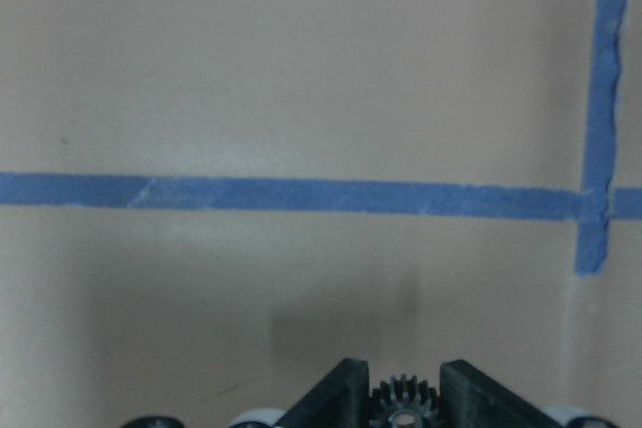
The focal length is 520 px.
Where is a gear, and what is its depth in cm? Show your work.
Location: (400, 417)
Edge pixels: (371, 416), (439, 416)
Size in the image = 439 - 371 = 68 px
Real size ≈ 1.5 cm
Depth = focal length × real size / size in the image = 520 × 1.5 / 68 = 11.5 cm
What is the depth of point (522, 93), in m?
0.16
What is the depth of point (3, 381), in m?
0.17
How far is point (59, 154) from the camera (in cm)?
16.1
